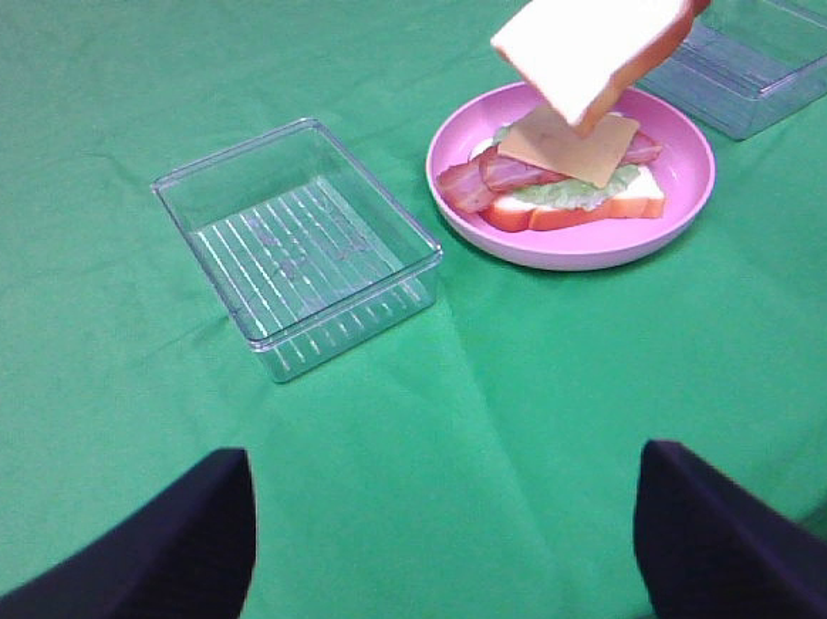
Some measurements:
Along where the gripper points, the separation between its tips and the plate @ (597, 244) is 38.1 cm.
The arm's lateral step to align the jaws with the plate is 11.6 cm right.
